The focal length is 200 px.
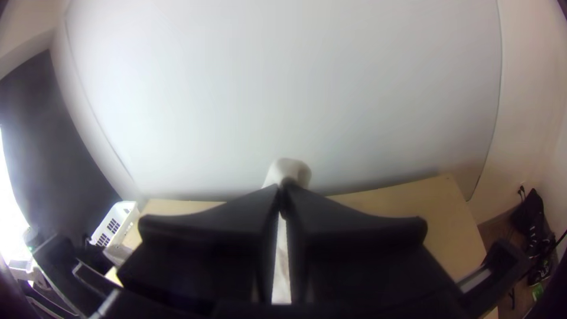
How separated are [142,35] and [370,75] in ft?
2.360

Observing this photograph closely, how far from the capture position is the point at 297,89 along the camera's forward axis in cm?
52.6

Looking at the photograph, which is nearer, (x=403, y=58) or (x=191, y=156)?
(x=403, y=58)

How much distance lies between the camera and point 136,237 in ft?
1.907

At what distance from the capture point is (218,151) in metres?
0.699

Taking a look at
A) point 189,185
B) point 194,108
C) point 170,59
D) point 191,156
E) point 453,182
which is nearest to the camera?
point 453,182

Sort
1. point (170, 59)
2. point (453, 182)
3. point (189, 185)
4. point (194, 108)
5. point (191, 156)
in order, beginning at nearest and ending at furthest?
point (453, 182)
point (170, 59)
point (194, 108)
point (191, 156)
point (189, 185)

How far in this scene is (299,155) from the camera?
64.2cm

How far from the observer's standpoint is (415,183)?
476mm

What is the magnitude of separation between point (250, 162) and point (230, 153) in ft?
0.260

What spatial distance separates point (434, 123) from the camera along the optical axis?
0.496 meters

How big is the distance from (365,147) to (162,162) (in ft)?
2.761

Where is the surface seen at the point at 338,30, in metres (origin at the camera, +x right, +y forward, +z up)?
(0.128, 0.425, 0.250)

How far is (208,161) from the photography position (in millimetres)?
735

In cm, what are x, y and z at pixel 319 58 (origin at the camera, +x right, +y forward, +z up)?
(8.8, 47.1, 19.1)

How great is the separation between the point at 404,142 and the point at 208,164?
0.701m

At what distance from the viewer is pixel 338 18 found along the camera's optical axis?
408 millimetres

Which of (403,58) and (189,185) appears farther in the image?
(189,185)

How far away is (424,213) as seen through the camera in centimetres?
38.7

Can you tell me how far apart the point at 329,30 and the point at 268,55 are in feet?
0.546

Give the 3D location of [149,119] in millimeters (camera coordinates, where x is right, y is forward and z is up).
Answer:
(-539, 685, 64)

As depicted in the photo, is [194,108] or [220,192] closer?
[194,108]

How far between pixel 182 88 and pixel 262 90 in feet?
0.886
